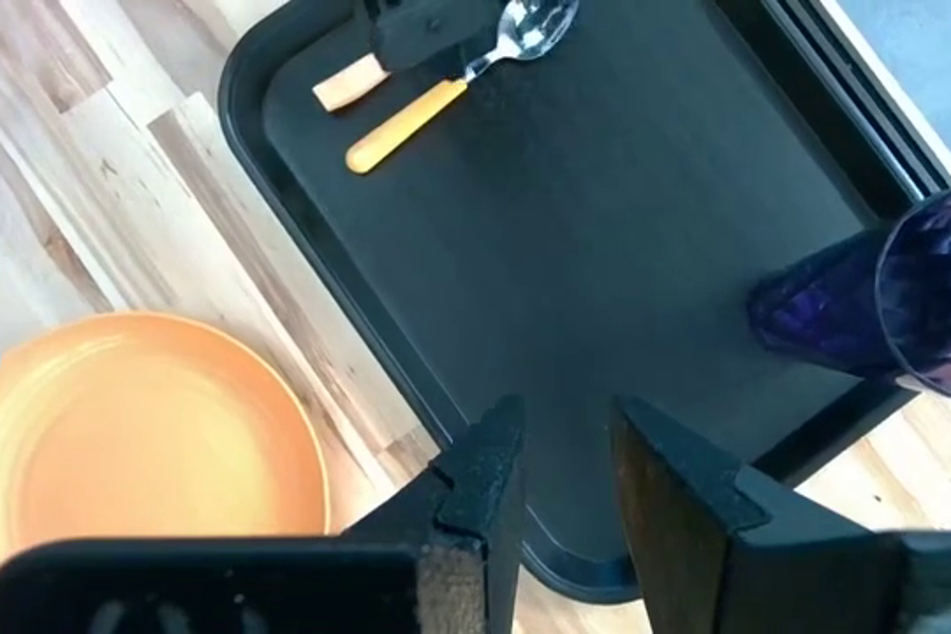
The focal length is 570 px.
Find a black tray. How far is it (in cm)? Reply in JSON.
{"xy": [643, 166], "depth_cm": 39.9}
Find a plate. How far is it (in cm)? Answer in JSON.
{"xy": [131, 432], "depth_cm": 37.8}
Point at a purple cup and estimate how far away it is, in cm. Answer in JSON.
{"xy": [925, 307], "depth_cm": 27.3}
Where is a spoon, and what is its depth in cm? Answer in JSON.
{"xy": [530, 34], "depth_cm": 39.3}
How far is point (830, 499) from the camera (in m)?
0.39
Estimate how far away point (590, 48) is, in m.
0.40
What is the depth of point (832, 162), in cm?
40.2
